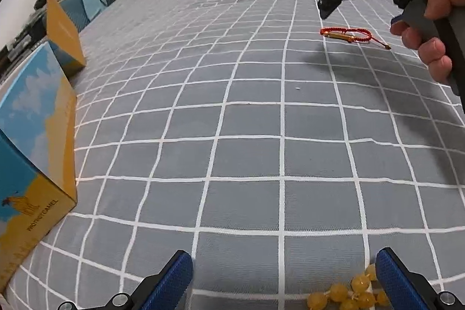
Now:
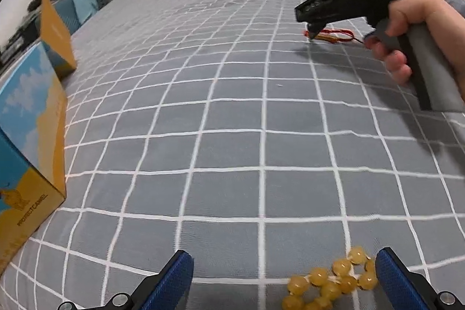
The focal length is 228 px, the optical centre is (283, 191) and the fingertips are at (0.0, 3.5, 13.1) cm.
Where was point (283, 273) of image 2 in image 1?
[302, 288]
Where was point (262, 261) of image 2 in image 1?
[282, 276]
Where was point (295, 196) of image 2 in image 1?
[315, 208]
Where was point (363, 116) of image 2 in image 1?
[383, 122]
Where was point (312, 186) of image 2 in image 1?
[332, 198]
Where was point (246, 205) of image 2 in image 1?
[265, 217]
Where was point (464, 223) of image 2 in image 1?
out of view
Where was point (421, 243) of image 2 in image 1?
[438, 257]
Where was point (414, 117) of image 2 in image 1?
[433, 124]
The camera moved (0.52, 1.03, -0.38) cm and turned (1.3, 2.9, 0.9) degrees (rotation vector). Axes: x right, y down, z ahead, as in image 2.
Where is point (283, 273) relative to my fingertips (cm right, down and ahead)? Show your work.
In image 1: (302, 288)
Lens distortion: too large to triangulate
Depth ≈ 11.4 cm
Right of the camera ≈ 0.0 cm
Down from the camera ≈ 4.3 cm
Offset = (right, down, depth) − fingertips = (0.0, 4.3, 11.4) − (0.0, 3.5, 13.1) = (0.0, 0.8, -1.7) cm
Between the fingers? yes
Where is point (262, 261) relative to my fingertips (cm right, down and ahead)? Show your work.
In image 1: (282, 276)
Lens distortion: too large to triangulate
Depth ≈ 11.7 cm
Right of the camera = (x − centre x) × depth ÷ focal length = (262 − 283) × 11.7 ÷ 228 = -1.1 cm
Down from the camera = (y − centre y) × depth ÷ focal length = (261 − 191) × 11.7 ÷ 228 = 3.6 cm
Offset = (right, down, depth) − fingertips = (-1.1, 3.6, 11.7) − (0.0, 3.5, 13.1) = (-1.1, 0.1, -1.4) cm
Between the fingers? yes
